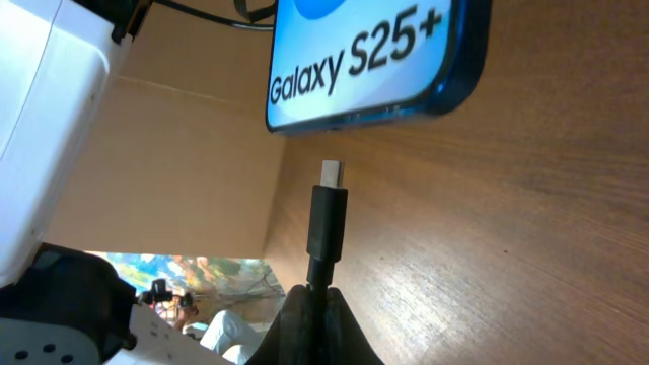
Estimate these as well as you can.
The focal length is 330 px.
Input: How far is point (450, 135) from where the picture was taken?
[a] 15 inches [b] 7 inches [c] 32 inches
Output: [a] 15 inches
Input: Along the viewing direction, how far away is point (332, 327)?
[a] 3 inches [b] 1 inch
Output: [a] 3 inches
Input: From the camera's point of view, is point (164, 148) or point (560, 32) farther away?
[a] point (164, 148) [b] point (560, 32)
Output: [a] point (164, 148)
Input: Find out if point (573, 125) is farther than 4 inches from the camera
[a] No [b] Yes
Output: [b] Yes
